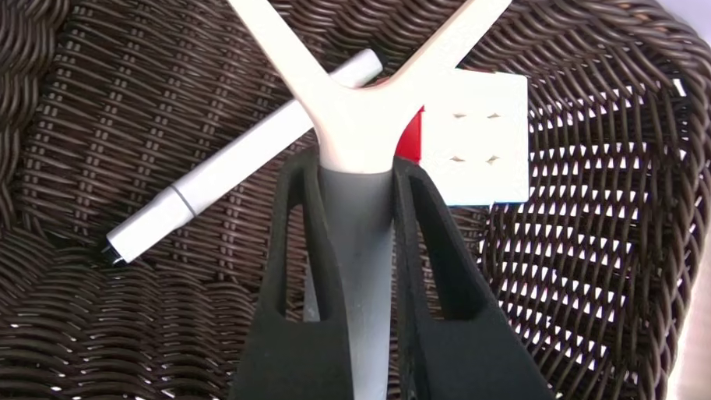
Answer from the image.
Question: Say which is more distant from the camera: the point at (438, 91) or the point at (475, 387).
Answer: The point at (438, 91)

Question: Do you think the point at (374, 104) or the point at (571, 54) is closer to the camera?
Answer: The point at (374, 104)

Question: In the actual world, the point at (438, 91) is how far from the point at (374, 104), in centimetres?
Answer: Approximately 7.2 centimetres

